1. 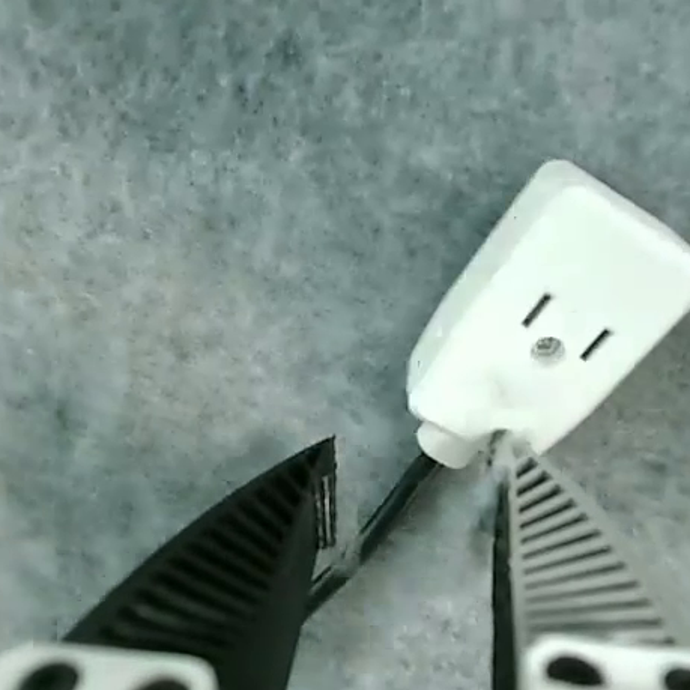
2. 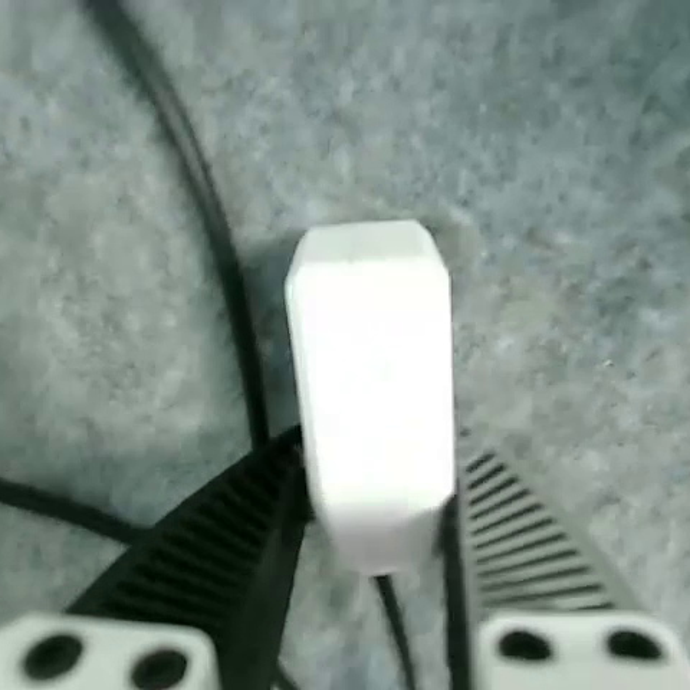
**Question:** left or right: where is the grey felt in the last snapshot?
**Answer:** right

